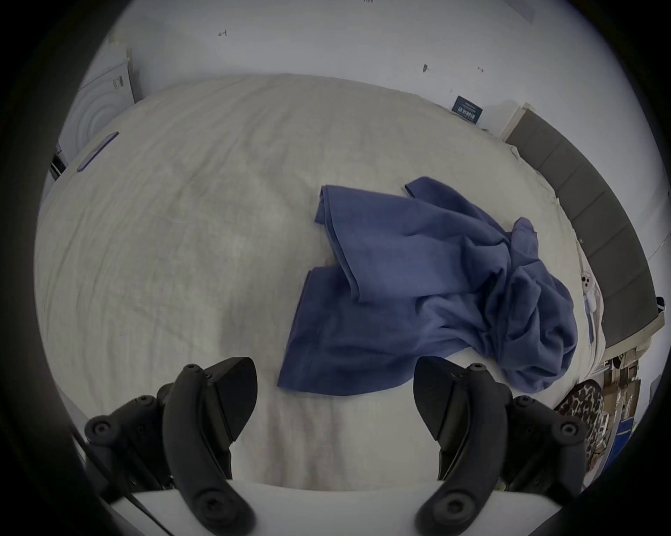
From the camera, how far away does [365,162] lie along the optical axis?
0.241 metres

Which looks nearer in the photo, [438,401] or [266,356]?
[438,401]

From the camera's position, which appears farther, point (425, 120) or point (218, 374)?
point (425, 120)

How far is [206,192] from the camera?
0.570ft

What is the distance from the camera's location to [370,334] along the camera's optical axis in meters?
0.138

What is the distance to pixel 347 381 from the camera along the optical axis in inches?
5.02

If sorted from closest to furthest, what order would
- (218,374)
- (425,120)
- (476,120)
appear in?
(218,374) < (425,120) < (476,120)

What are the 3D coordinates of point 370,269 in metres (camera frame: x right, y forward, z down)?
(0.027, 0.151, 0.001)

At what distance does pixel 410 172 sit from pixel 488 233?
14.1cm

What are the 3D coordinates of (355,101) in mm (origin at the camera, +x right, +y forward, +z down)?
(48, 380, -421)

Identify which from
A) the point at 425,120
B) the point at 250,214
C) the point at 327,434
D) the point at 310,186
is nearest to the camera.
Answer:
the point at 327,434

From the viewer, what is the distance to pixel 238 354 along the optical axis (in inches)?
4.77

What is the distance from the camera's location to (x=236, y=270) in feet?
0.483

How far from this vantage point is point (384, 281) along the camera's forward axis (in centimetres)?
14.8

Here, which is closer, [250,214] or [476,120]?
[250,214]

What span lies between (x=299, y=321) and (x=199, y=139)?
0.314 m

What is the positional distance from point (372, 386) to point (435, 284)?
3.93 inches

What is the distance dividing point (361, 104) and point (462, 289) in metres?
0.471

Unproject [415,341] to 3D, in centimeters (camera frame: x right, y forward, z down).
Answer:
(6.2, 14.0, 5.7)

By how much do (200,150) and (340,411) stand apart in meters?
0.342

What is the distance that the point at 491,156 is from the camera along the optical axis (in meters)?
0.408

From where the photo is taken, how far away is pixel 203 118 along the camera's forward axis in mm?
248

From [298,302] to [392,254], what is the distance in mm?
87
